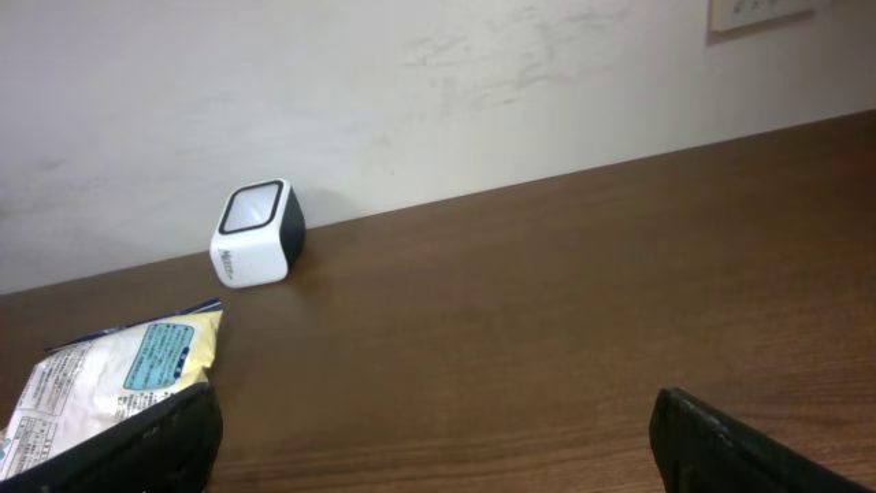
Between the bag and the scanner, the greater distance from the camera belongs to the scanner.
The real-world width of the scanner is close to 12 cm.
